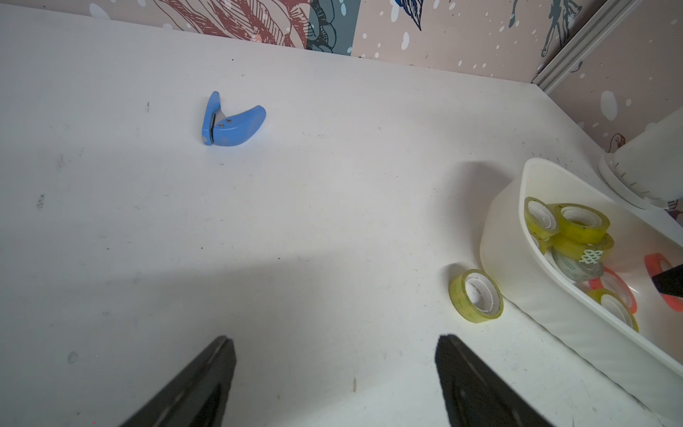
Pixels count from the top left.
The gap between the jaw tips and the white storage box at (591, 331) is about 23.5 centimeters.
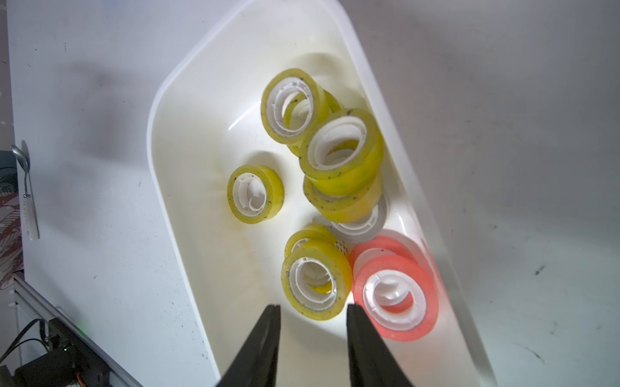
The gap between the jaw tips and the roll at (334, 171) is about 6.6 centimeters.
